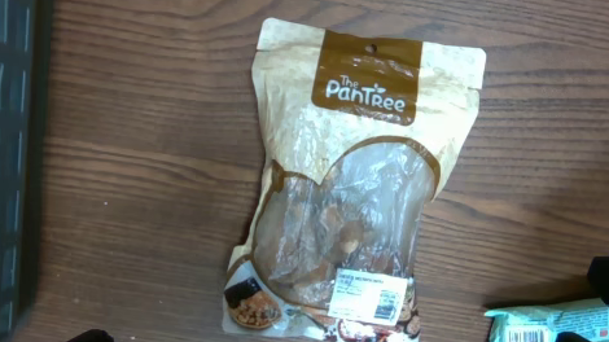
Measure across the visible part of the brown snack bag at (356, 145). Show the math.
Real size ~ 21.6 cm
Endpoints: (329, 339), (372, 39)
Size in the image = sqrt((372 - 329)**2 + (339 - 39)**2) = 303 px
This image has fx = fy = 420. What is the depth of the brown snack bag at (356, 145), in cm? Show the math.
Distance from the camera = focal length * real size / size in the image = 420 * 21.6 / 303 = 29.9 cm
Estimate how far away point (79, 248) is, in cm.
31.4
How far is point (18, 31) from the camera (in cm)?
24.0
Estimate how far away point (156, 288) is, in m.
0.32
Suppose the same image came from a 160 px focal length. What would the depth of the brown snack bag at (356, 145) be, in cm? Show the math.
Distance from the camera = focal length * real size / size in the image = 160 * 21.6 / 303 = 11.4 cm
